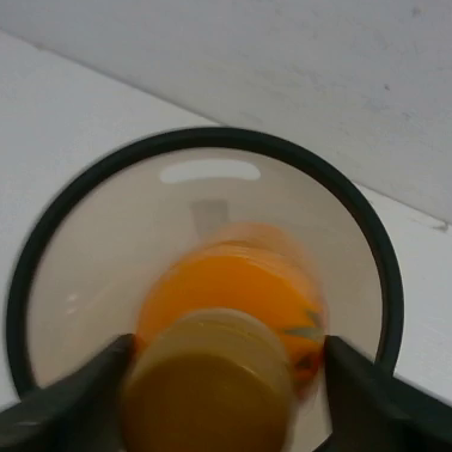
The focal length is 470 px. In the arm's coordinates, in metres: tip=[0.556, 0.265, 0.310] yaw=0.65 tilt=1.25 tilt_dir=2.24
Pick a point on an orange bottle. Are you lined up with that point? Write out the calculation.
Orange bottle: pixel (227, 288)
Spot straight below the gripper: (226, 347)
Gap right in the image ≈ 0.001 m
Gap up in the image ≈ 0.017 m
Image right, in the arm's axes = (cos(yaw), sin(yaw)) = (cos(0.65), sin(0.65)) = (0.796, 0.605)
Image up, in the arm's axes = (-sin(yaw), cos(yaw)) = (-0.605, 0.796)
Move = gap right · image right + gap up · image up = 0.001 · (0.796, 0.605) + 0.017 · (-0.605, 0.796) = (-0.009, 0.014) m
Goal = tip + move = (0.556, 0.265) + (-0.009, 0.014) = (0.547, 0.279) m
Distance to move = √((-0.009)² + 0.014²) = 0.017 m
Lined up (within 0.02 m)? 0.017 < 0.02, so yes
